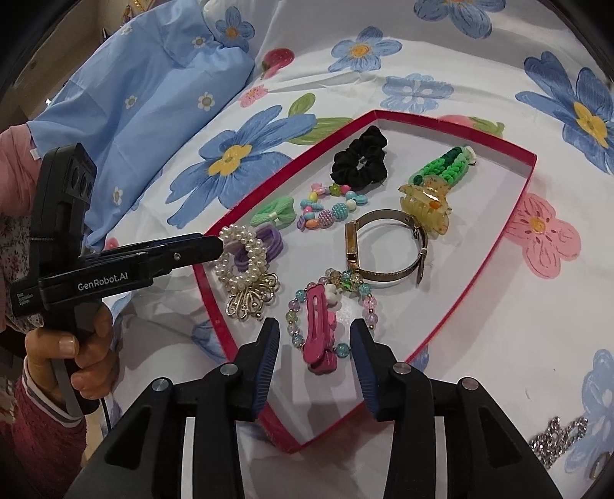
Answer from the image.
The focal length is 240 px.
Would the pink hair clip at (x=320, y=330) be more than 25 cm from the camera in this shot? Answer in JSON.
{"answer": false}
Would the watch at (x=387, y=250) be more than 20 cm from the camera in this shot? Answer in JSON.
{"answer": false}
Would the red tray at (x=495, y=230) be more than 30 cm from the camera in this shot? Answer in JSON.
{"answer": false}
